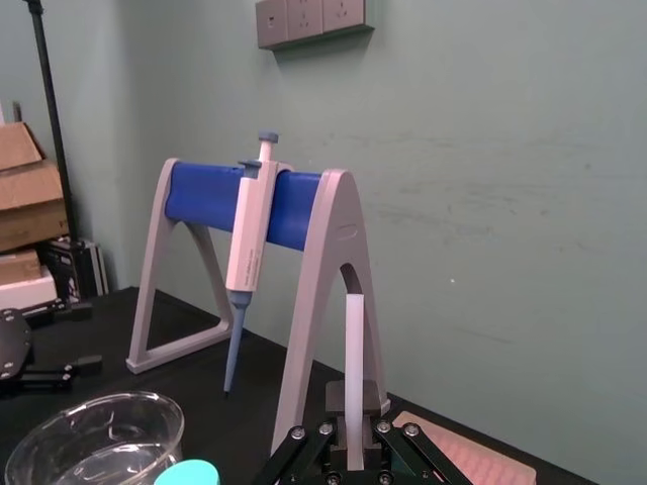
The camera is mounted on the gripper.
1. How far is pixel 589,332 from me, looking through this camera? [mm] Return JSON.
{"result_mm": 577}
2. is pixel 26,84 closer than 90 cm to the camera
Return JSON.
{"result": false}
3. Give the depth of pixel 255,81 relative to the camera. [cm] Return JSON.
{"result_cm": 88.7}
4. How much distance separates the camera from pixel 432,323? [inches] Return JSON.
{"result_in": 29.0}
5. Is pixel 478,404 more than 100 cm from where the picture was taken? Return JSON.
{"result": false}
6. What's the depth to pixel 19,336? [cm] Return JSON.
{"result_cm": 35.1}
